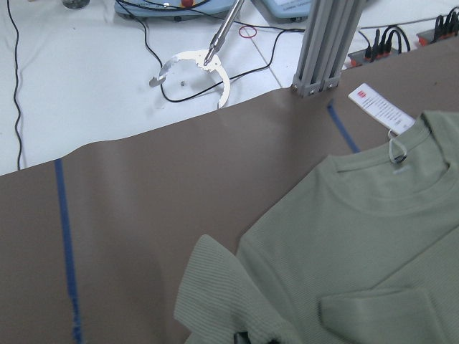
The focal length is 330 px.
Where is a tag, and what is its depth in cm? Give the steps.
Position in the image: (396, 120)
Edges: (355, 90), (407, 128)
Size in the image = sqrt((407 - 355)^2 + (128 - 90)^2) = 64 px
Real size ≈ 10.3 cm
Depth = focal length * real size / size in the image = 330 * 10.3 / 64 = 53.1 cm
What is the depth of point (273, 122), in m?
0.514
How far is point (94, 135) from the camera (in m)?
0.625
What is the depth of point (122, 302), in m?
0.373
